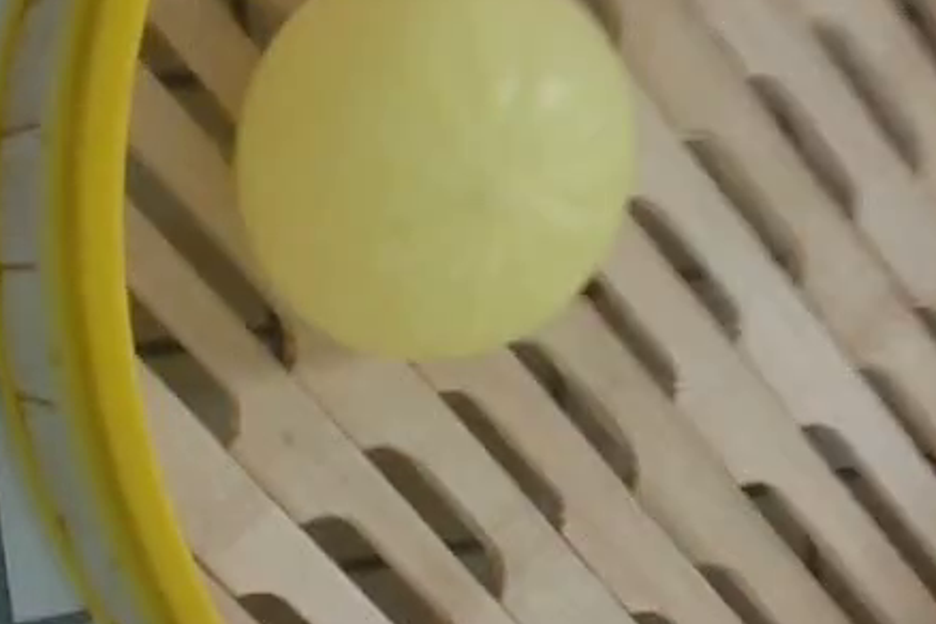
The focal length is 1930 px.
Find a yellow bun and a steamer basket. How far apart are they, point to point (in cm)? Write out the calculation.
Yellow bun: pixel (441, 97), depth ≈ 26.6 cm
Steamer basket: pixel (915, 481), depth ≈ 33.6 cm
Difference in the image plane ≈ 9.9 cm
Depth difference = 33.6 - 26.6 = 7.0 cm
Total distance = √(difference in the image plane² + depth difference²) = √(9.9² + 7.0²) = 12.1 cm
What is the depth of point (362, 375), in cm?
29.4
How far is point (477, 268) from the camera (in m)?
0.28
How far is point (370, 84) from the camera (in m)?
0.26
